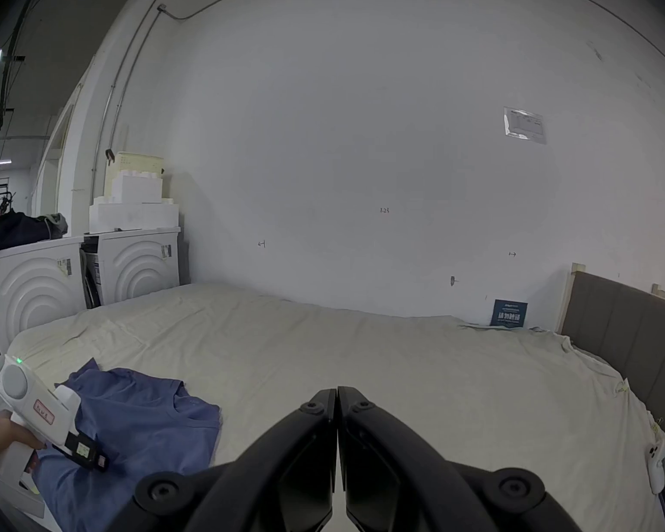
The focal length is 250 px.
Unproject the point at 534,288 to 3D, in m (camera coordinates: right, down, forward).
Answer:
(0.942, 0.085, 0.887)

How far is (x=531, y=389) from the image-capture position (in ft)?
1.420

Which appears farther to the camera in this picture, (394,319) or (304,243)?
(304,243)

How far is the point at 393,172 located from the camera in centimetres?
104.9

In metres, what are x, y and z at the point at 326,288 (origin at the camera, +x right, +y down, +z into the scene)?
(-0.032, 0.109, 1.213)

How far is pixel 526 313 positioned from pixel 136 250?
2032 mm

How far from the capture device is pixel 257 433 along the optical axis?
35.7 centimetres

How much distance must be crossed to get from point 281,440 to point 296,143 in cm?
132.7

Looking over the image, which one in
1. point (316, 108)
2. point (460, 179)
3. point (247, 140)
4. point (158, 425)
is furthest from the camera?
point (247, 140)

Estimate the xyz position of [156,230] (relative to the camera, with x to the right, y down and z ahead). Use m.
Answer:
(-1.035, -0.227, 1.204)

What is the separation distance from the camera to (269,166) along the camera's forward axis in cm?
124.4

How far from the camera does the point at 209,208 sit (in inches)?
55.76

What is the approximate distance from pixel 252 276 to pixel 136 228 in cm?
76.3

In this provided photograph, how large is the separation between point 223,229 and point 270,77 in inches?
38.52

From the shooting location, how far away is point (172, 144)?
1500 mm

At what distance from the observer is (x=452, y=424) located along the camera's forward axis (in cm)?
37.7

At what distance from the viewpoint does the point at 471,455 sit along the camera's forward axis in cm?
29.3

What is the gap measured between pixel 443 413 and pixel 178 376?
61.1 cm

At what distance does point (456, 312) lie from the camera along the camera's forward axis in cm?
102.5

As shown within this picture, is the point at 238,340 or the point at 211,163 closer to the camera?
the point at 238,340

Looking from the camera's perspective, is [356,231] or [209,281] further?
[209,281]

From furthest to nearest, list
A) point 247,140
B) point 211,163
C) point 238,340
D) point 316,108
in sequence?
point 211,163 > point 247,140 > point 316,108 > point 238,340

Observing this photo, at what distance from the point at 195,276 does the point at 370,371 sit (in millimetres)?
1415
